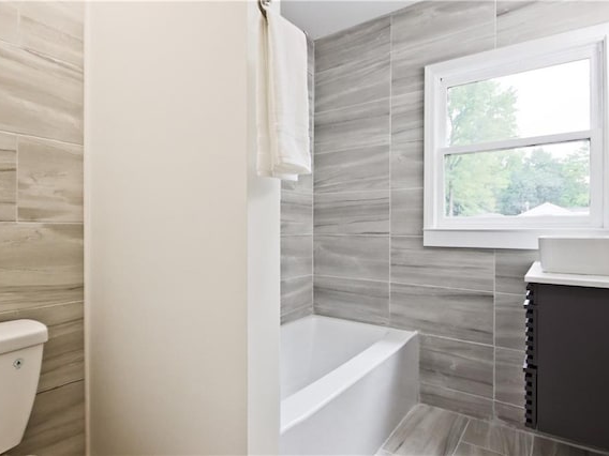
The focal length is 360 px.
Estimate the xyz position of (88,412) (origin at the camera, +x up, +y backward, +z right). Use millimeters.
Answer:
(-746, -1412, -872)

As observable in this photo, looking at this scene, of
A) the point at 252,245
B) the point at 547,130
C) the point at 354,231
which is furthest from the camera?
the point at 354,231

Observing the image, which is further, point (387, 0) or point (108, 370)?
point (387, 0)

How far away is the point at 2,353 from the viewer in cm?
105

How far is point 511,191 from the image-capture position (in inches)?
80.6

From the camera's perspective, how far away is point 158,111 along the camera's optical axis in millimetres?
1159

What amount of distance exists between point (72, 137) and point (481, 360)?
2.30 metres

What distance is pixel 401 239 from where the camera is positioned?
230 cm

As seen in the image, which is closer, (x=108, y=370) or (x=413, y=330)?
(x=108, y=370)

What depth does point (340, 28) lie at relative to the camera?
2.51 metres

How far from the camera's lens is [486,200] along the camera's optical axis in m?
2.12

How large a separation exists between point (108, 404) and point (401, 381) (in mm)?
1472

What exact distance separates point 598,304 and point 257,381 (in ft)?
3.53

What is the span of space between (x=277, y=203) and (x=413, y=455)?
147 cm

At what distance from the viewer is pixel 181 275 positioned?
1.10m

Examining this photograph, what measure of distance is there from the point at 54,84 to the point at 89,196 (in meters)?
0.43

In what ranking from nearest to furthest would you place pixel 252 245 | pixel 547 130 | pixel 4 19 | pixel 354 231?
pixel 252 245, pixel 4 19, pixel 547 130, pixel 354 231

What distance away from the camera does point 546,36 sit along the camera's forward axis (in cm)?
189

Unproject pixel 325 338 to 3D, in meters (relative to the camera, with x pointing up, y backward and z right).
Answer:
(-0.78, -2.51, 0.14)

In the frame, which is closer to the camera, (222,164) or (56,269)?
(222,164)

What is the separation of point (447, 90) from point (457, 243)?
95 centimetres

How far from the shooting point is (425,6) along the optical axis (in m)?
2.21

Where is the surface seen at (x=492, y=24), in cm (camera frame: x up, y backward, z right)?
(114, -202, 105)
